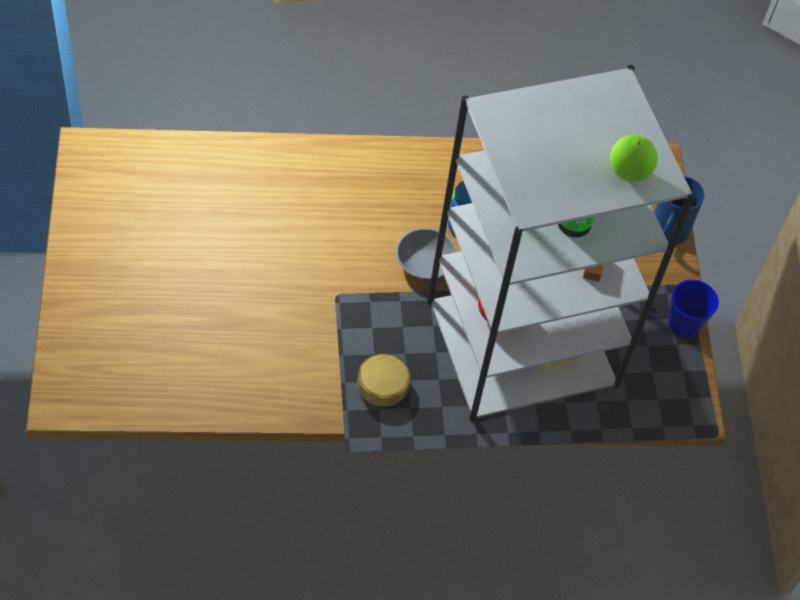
Find the distance between the can at pixel [383, 380] and the camera. (in m) Tell me briefly.
It's 2.55 metres away.
For point [387, 466] and the cup at pixel [691, 307], whose distance to the camera is larger? Tell me briefly.
Looks like point [387, 466].
I want to know how far the bowl at pixel [421, 252] is from the camera. (in m) Tell me briefly.
2.73 metres, roughly.
what is distance of point [172, 137] to the camera
(in m) Tell me briefly.
Depth: 2.83 metres.
Let me know the depth of point [683, 461]. (in m) Tell me briefly.
I'd say 3.30 metres.
